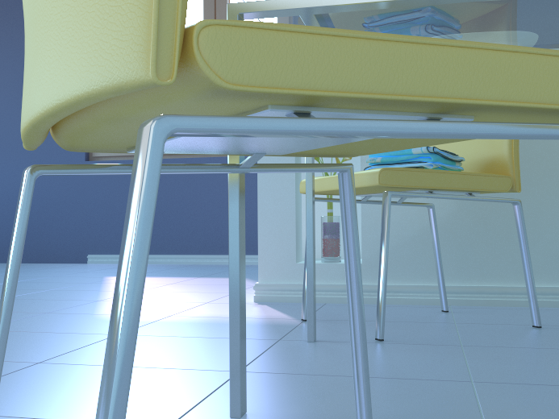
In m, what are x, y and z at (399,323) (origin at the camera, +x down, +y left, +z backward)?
(0.29, -0.31, -1.86)

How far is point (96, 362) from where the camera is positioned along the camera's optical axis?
1.32 metres

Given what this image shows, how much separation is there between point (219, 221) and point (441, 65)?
14.0 feet

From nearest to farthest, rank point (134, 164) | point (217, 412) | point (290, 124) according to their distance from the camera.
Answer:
point (134, 164) → point (290, 124) → point (217, 412)

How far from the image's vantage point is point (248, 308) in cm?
221

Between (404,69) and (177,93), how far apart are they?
143 mm

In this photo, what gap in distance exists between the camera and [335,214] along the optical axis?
2.71 metres

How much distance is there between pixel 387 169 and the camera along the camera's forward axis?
62.2 inches

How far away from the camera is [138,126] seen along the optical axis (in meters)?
0.53

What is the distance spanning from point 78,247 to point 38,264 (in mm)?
291

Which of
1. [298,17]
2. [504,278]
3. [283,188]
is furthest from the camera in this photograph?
[283,188]

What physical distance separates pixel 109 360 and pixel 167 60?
161 millimetres

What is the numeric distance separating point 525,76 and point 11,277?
1.55ft

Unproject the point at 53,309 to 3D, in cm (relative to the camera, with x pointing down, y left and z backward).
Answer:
(31, 70, -220)

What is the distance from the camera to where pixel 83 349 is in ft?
4.83

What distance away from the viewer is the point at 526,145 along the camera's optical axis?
88.2 inches

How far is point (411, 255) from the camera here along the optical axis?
2.30 m

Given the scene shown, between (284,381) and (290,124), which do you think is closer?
(290,124)

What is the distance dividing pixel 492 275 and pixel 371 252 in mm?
377

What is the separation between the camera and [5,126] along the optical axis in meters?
5.05

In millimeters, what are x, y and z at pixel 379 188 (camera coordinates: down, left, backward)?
(-49, -226, -1636)

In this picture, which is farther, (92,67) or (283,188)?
(283,188)
